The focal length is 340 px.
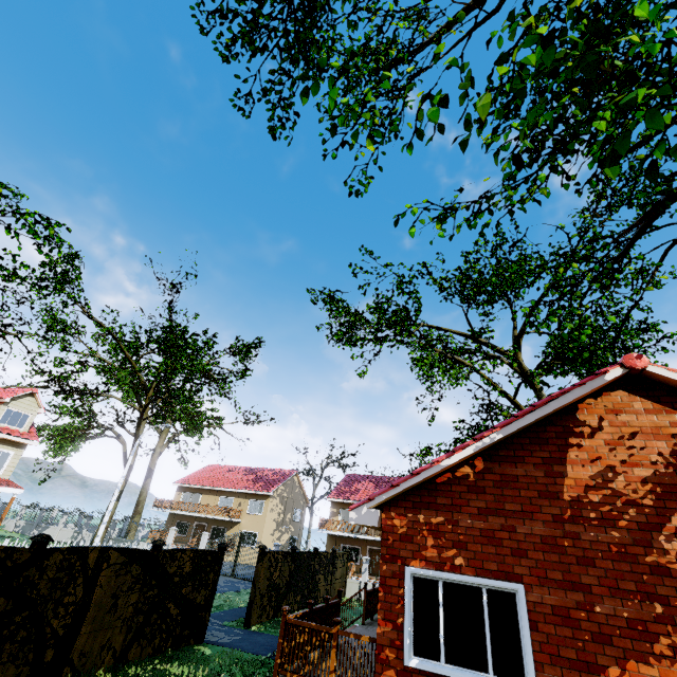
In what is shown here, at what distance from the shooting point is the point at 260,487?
38.1 metres

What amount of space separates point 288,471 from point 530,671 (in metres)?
40.0

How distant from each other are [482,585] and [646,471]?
11.7 feet

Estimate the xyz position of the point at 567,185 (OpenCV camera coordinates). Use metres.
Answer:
(4.70, -3.14, 6.95)

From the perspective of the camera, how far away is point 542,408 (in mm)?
6840

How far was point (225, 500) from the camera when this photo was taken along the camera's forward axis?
38.5 m

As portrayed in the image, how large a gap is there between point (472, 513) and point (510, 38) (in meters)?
7.50

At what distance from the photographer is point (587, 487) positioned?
6.20 metres

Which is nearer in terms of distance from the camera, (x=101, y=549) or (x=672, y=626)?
(x=672, y=626)

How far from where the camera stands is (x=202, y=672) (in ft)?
26.8

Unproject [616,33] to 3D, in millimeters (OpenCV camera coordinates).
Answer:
(3291, -3617, 4012)

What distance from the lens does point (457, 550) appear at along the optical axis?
20.8 feet

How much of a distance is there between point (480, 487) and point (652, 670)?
10.2 ft

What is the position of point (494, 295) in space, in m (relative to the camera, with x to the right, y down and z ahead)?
(12.66, -3.48, 27.47)

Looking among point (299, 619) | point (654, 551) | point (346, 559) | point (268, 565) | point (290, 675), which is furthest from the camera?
point (346, 559)

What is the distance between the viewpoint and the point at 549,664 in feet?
17.2

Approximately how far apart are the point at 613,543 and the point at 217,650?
35.2 feet

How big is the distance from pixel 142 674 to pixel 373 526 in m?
6.38

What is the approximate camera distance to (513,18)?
12.1 feet

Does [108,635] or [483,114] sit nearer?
[483,114]

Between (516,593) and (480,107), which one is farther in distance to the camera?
(516,593)

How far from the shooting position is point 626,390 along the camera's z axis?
678cm

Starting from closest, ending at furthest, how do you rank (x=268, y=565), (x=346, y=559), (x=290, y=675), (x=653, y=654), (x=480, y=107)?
(x=480, y=107)
(x=653, y=654)
(x=290, y=675)
(x=268, y=565)
(x=346, y=559)
